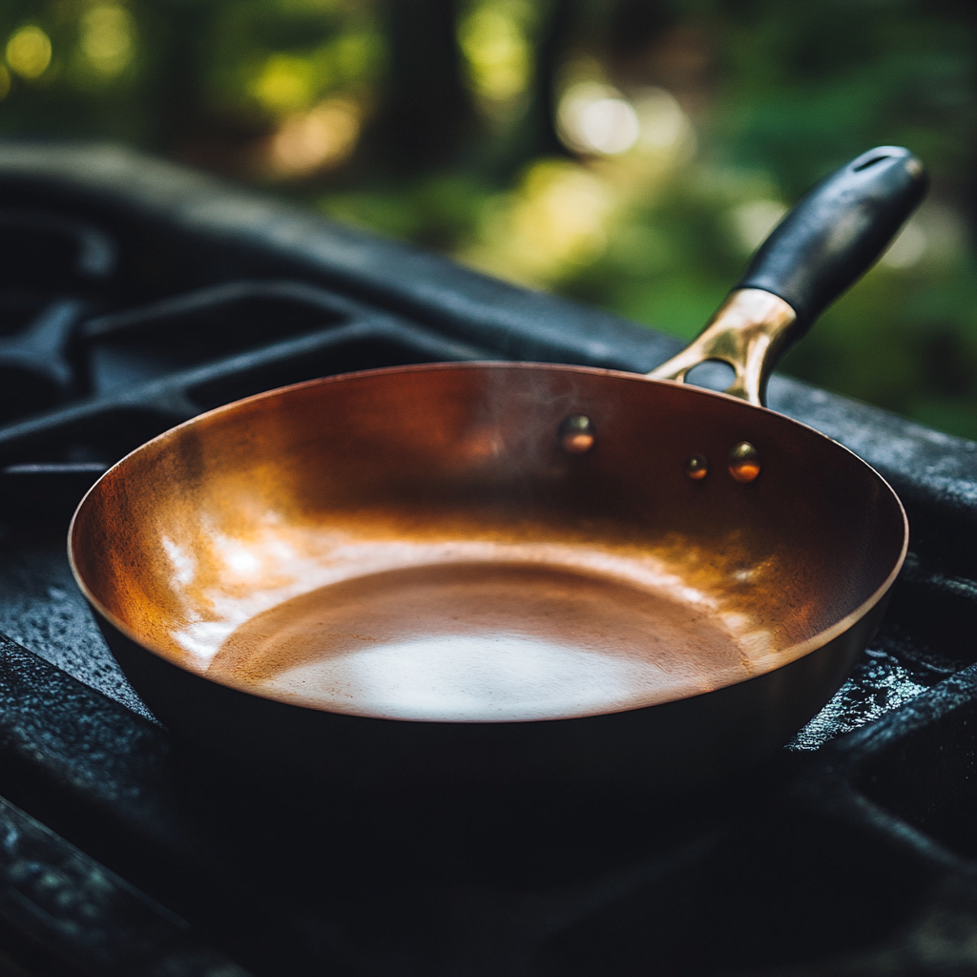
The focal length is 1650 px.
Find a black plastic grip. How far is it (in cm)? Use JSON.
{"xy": [837, 232], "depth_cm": 62.6}
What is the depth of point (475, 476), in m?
0.64
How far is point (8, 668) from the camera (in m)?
0.49
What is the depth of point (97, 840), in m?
0.45
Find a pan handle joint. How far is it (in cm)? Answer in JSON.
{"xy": [739, 342], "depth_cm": 59.8}
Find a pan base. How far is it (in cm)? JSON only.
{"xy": [481, 645], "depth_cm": 53.4}
